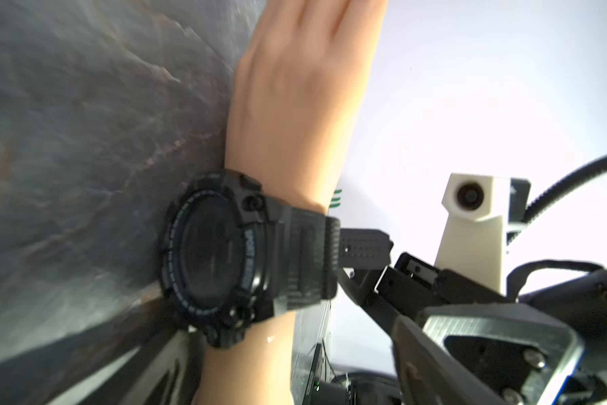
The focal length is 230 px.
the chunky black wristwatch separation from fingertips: 5 centimeters
